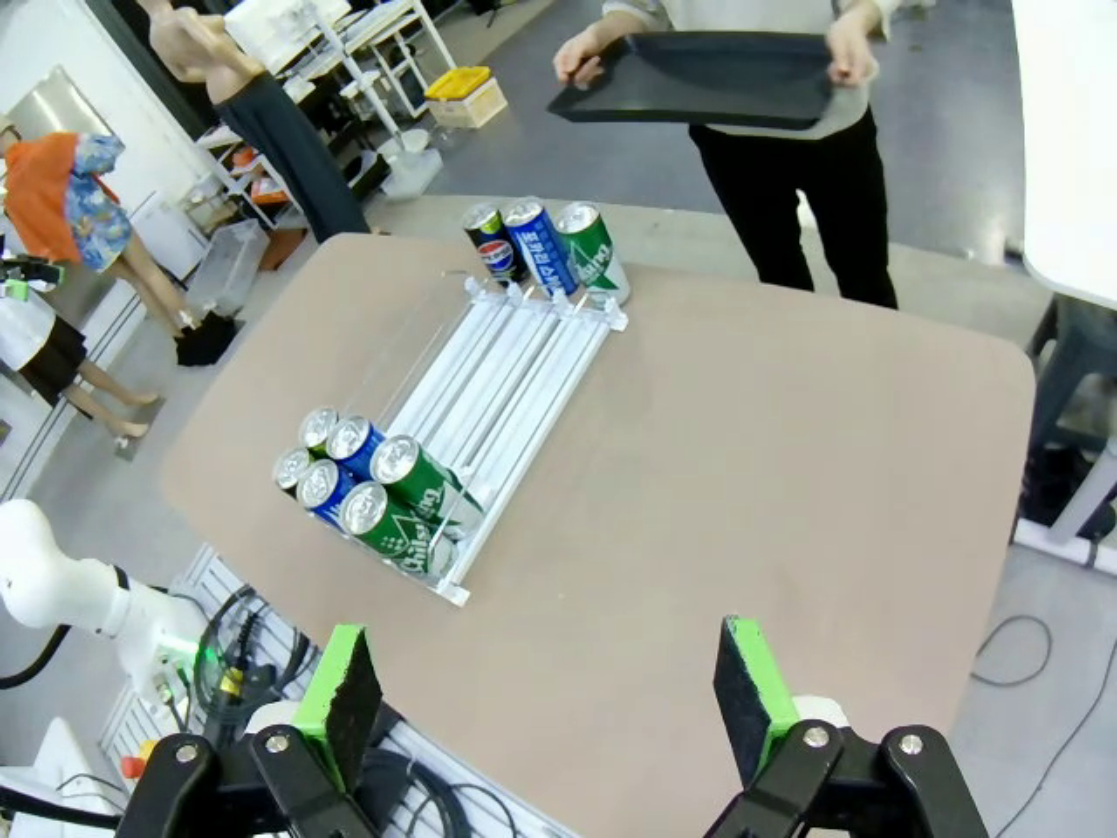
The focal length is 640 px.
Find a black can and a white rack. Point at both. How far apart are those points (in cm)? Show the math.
Black can: at (482, 222), depth ≈ 76.4 cm
White rack: at (482, 405), depth ≈ 74.9 cm
Difference in the image plane ≈ 23.2 cm
Depth difference = 76.4 - 74.9 = 1.5 cm
Straight-line distance = √(difference in the image plane² + depth difference²) = √(23.2² + 1.5²) = 23.2 cm
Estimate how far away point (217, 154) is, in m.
3.335
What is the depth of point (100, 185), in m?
2.102
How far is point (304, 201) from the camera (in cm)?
241.7
